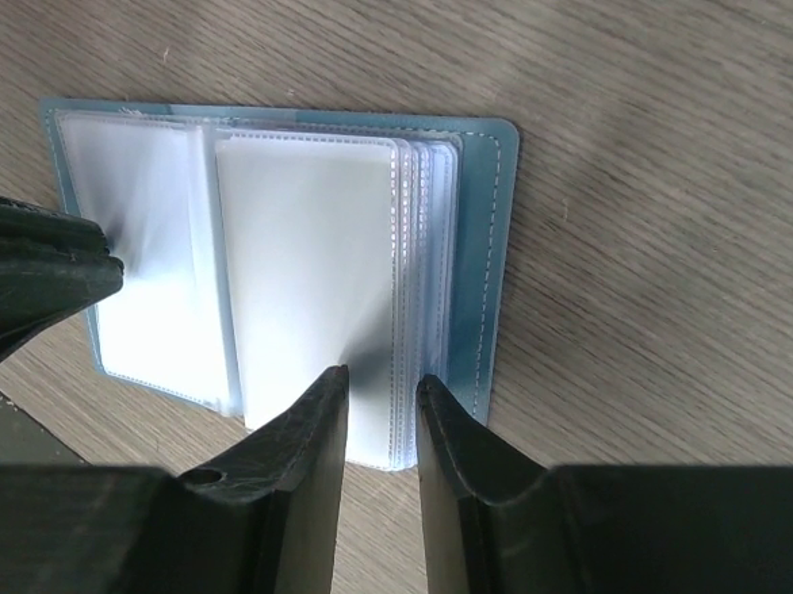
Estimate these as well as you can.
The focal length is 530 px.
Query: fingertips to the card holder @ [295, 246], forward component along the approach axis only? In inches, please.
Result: Roughly 0.9 in.
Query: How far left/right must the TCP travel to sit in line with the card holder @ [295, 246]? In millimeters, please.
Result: Left by 22 mm.
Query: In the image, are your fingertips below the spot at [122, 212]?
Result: Yes.
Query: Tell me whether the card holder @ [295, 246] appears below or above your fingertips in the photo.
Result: Above.
